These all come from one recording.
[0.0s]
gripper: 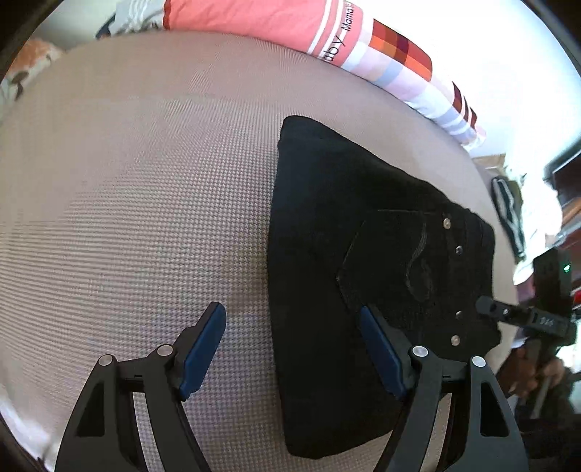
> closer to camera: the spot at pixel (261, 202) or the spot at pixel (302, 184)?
the spot at pixel (302, 184)
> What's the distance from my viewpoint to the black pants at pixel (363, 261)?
about 12.4 cm
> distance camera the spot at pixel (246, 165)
about 16.2 cm
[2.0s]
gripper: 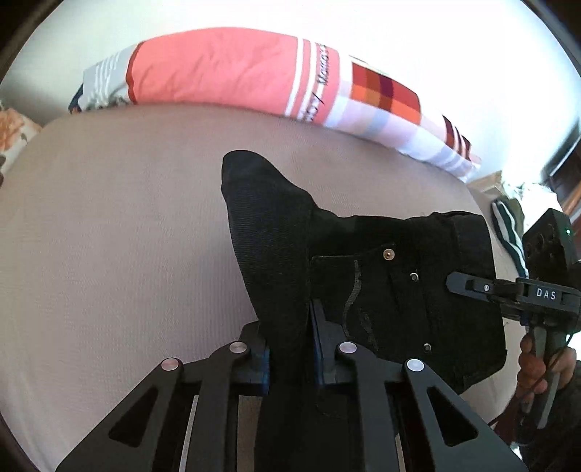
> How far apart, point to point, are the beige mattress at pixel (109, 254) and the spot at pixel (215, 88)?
about 29.6 cm
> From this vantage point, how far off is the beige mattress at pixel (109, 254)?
about 15.1 cm
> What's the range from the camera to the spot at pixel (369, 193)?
about 30.6 cm
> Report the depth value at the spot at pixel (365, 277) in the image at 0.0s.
about 12.2 cm
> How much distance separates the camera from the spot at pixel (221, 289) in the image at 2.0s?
about 17.3 cm
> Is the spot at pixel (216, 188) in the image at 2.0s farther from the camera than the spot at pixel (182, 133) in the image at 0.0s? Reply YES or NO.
YES
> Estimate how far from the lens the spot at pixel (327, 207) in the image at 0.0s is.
about 12.8 cm
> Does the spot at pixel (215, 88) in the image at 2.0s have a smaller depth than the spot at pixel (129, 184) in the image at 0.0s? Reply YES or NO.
NO
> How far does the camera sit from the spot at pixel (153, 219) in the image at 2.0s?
about 18.3 cm
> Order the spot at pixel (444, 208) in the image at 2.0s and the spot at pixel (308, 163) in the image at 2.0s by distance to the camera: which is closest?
the spot at pixel (308, 163) in the image at 2.0s
